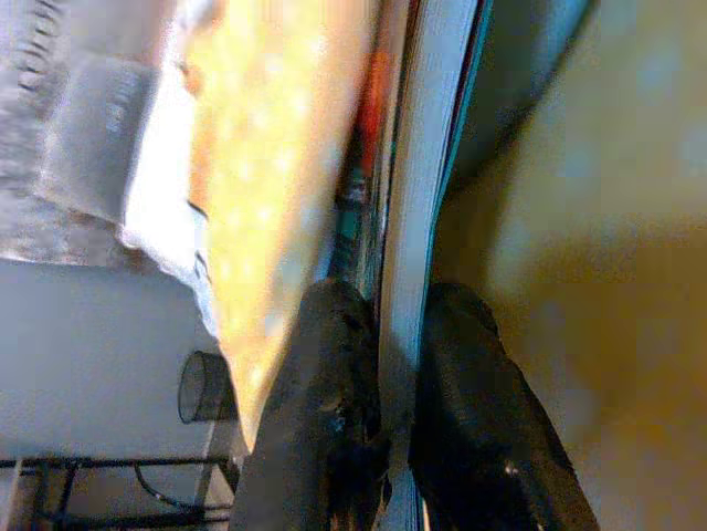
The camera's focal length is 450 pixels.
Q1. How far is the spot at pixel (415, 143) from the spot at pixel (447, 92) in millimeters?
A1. 9 millimeters

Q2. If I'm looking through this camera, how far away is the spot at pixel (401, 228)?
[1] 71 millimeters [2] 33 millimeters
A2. [1]

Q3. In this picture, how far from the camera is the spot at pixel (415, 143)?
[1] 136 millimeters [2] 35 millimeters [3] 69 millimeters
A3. [3]

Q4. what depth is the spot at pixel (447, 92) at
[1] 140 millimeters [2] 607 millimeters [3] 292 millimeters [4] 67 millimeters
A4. [4]

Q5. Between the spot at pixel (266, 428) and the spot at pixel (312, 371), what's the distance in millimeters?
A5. 10 millimeters

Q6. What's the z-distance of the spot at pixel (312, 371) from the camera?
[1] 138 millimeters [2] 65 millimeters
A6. [2]

